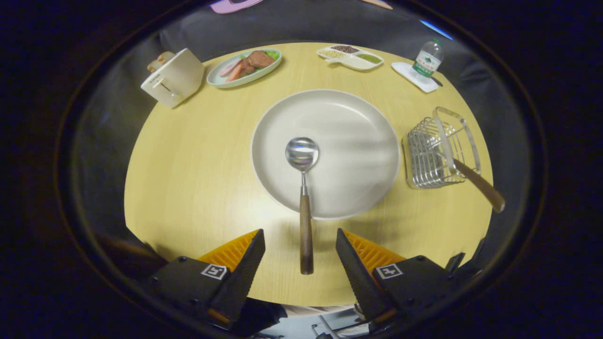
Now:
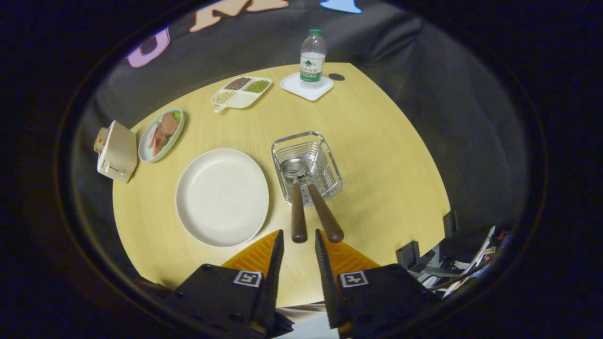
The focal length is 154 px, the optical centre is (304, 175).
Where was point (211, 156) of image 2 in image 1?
[323, 96]
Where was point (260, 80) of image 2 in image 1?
[370, 55]
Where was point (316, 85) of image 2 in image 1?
[425, 80]
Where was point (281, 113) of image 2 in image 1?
[397, 89]
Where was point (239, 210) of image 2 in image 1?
[345, 166]
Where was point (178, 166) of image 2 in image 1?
[263, 97]
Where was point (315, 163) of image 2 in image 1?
[430, 146]
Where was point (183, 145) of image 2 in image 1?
[274, 80]
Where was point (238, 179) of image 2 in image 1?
[353, 130]
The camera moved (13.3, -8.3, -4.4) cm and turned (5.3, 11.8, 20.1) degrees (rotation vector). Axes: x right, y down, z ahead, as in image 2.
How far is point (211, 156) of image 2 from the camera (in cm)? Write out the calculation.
In image 1: (323, 96)
Lens distortion: too large to triangulate
Estimated depth ≈ 29.0 cm
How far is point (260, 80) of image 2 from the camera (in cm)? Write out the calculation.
In image 1: (370, 55)
Lens distortion: too large to triangulate
Estimated depth ≈ 41.2 cm
